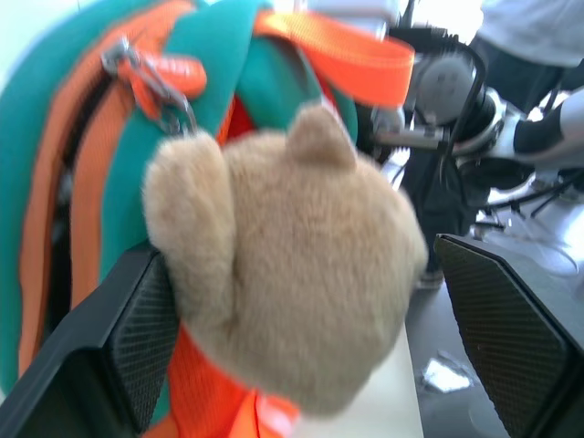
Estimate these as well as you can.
Prompt: What's the distance from my viewpoint to the plush animal toy located at [292, 275]? [centimetres]
Response: 8.1

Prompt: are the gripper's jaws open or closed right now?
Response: the gripper is open, with a wide gap between its two black fingers.

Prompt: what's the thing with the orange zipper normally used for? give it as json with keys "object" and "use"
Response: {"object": "teal and orange bag", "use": "carrying and storing belongings"}

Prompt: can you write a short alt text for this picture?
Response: a fuzzy tan plush toy hangs from a colorful zippered bag between two black gripper fingers, with robot hardware blurred behind.

